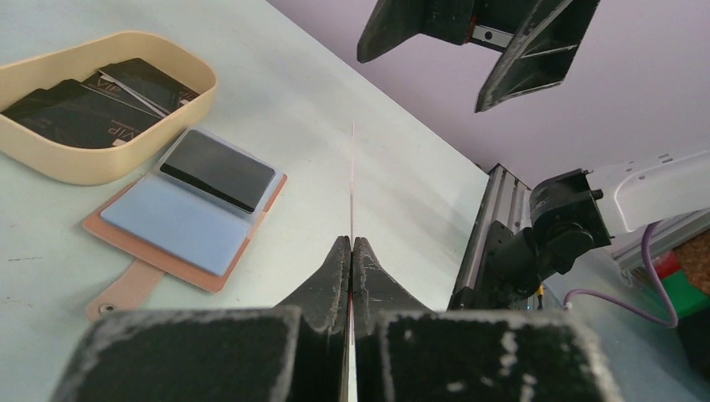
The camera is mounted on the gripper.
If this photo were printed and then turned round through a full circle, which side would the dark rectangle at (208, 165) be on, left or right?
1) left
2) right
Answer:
1)
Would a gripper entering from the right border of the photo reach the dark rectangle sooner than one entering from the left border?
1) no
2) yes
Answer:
1)
